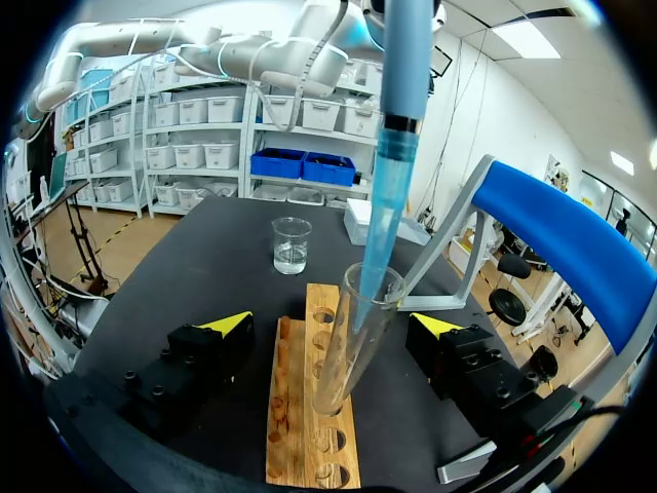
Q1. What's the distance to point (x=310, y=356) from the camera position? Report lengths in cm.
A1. Its depth is about 16 cm.

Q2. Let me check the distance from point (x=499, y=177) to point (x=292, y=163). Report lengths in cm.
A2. Somewhere around 159 cm.

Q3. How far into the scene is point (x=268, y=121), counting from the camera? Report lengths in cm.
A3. 145 cm from the camera.

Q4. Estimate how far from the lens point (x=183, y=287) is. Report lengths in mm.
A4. Estimated at 287 mm.

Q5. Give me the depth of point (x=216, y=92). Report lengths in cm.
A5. Looks like 157 cm.

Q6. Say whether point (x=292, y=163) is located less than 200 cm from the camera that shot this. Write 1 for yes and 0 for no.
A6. 1

